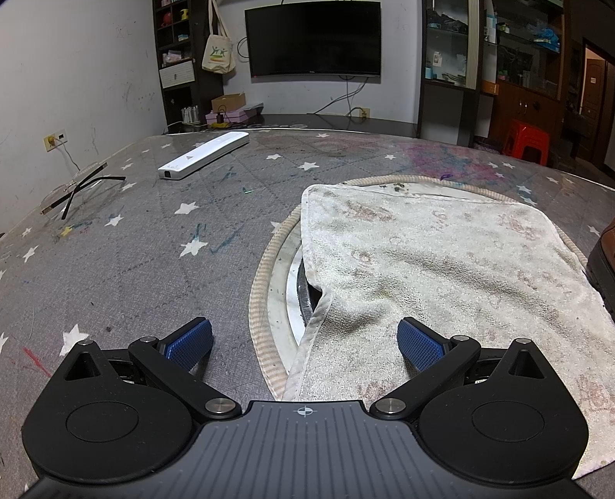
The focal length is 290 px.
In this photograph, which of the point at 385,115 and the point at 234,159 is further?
the point at 385,115

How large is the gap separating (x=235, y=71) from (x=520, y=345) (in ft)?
8.446

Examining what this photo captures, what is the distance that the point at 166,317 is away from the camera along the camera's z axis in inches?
6.26

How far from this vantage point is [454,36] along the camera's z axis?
4.241 feet

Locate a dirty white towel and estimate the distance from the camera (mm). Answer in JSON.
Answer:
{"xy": [442, 269], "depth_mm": 186}

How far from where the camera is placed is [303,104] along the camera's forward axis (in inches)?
83.61

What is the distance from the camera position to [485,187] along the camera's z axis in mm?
294

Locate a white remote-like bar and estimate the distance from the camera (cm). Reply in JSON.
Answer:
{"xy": [204, 153], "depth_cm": 35.8}

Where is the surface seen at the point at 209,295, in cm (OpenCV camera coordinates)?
(-6.2, 2.9, 17.4)

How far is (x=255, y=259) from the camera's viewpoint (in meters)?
0.201

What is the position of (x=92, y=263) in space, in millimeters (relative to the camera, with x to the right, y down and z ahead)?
(-187, 11, 201)

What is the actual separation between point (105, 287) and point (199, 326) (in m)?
0.119

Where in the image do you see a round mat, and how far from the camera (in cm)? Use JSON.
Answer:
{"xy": [264, 292], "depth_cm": 17.7}

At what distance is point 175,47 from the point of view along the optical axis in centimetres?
171.1

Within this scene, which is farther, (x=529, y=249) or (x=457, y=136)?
(x=457, y=136)

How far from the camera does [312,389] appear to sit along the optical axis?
4.89 inches

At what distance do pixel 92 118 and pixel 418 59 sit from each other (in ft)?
7.290

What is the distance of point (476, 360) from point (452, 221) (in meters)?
0.187

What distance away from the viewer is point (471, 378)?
0.081 metres

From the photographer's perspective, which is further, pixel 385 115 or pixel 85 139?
pixel 385 115
